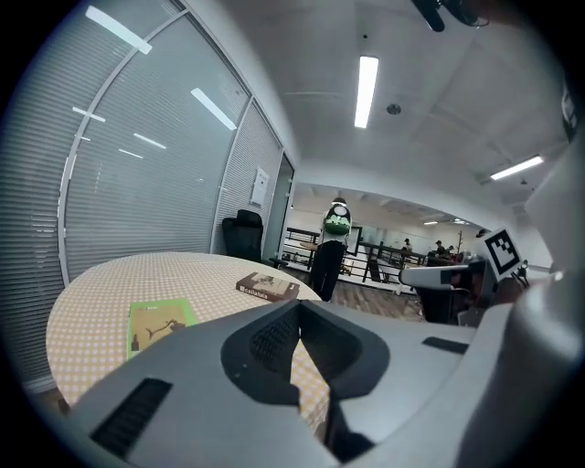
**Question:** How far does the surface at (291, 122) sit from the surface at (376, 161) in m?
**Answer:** 2.02

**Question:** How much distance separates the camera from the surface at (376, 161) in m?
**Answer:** 2.66

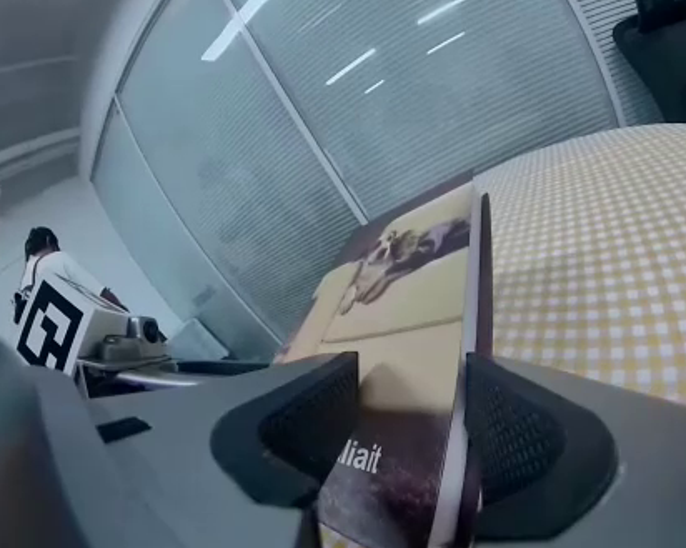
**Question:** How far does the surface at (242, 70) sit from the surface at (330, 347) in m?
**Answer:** 1.22

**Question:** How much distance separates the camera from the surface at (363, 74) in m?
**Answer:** 0.72

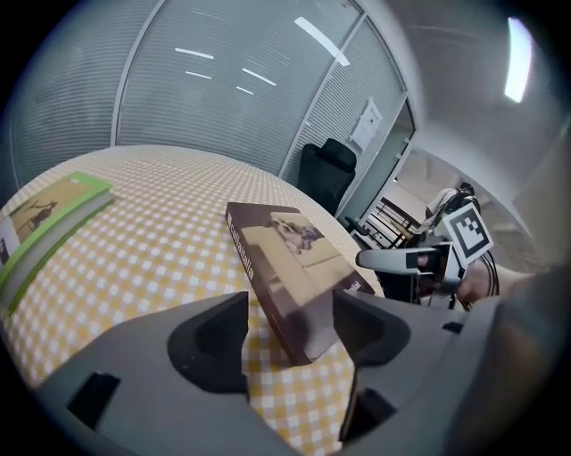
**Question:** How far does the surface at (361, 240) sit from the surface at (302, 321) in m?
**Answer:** 2.86

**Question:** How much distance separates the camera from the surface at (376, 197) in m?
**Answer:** 2.08

